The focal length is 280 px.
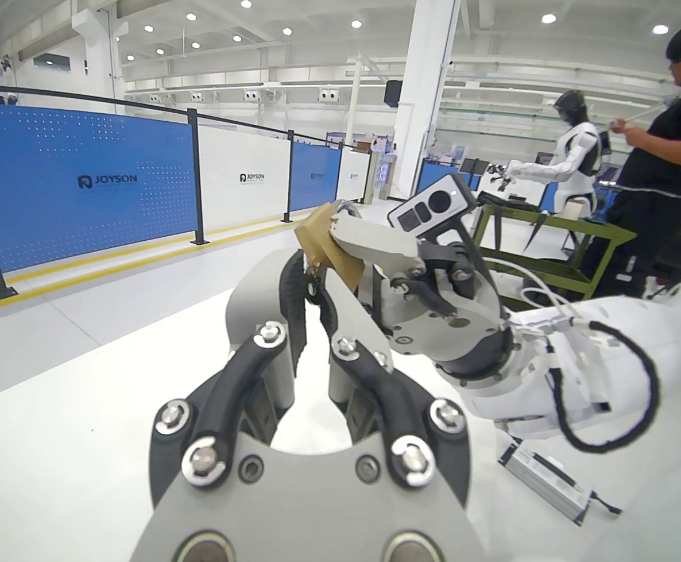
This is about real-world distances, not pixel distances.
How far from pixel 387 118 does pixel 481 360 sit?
7.27 m

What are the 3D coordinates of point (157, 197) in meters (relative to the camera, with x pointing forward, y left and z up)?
(2.021, 1.443, 0.656)

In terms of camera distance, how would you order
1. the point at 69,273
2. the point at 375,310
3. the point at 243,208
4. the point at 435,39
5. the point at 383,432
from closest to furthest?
the point at 383,432
the point at 375,310
the point at 69,273
the point at 243,208
the point at 435,39

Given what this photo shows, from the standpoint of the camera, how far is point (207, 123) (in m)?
2.21

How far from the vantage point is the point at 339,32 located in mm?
6061

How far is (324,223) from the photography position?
158 mm

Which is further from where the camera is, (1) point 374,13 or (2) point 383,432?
(1) point 374,13

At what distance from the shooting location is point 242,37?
20.336 ft

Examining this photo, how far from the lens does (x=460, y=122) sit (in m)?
6.32

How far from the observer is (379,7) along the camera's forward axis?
5.55 m

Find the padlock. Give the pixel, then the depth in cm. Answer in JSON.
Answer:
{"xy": [322, 249], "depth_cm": 14.9}

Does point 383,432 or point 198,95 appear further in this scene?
point 198,95

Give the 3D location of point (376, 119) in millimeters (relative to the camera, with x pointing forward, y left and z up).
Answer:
(6440, -871, 3821)

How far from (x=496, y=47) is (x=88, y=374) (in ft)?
26.89

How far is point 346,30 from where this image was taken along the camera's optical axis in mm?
6016

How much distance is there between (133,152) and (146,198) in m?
0.34

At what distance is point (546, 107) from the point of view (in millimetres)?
5727

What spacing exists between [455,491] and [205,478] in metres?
0.06
